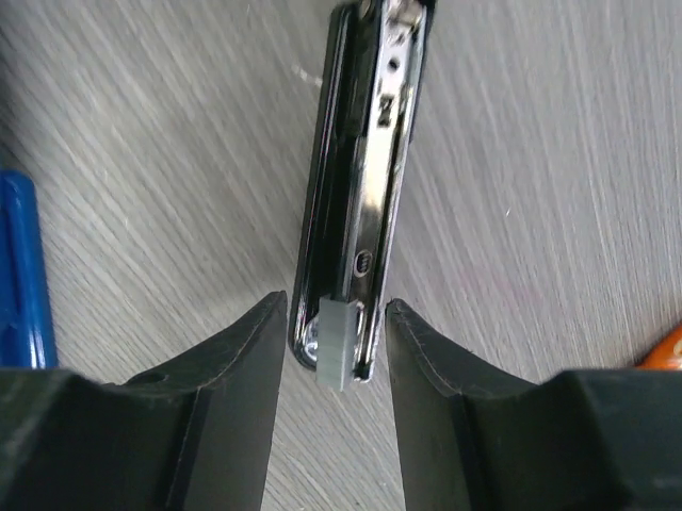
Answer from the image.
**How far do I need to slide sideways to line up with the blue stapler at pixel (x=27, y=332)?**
For the blue stapler at pixel (x=27, y=332): 107 mm left.

